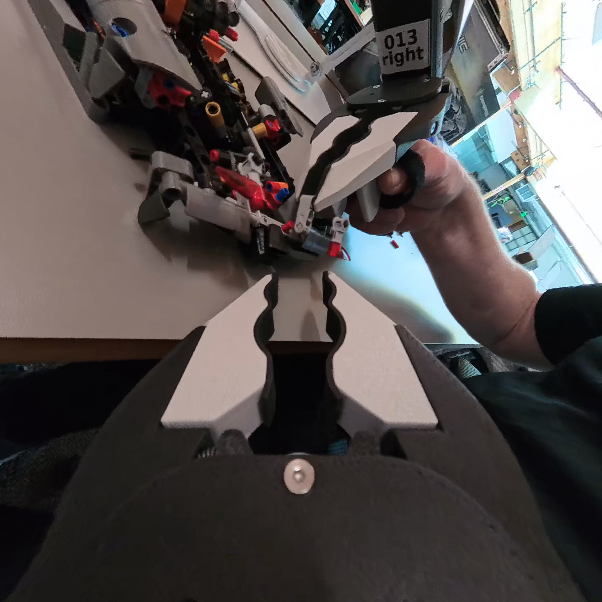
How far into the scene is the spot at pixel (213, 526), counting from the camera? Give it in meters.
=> 0.043 m
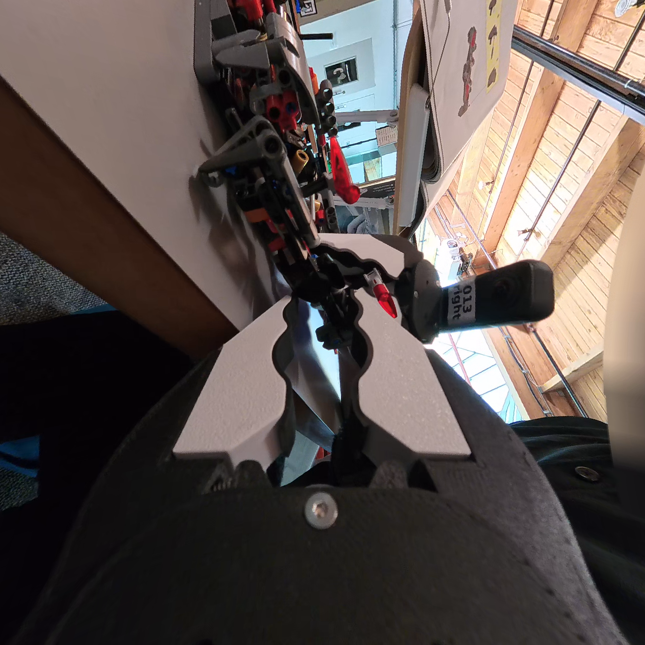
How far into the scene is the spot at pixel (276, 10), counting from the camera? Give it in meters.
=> 0.137 m
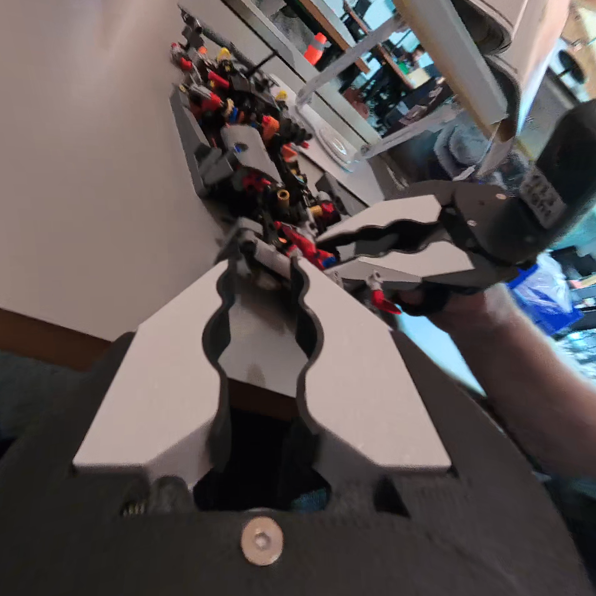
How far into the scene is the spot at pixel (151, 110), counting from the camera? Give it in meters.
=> 0.232 m
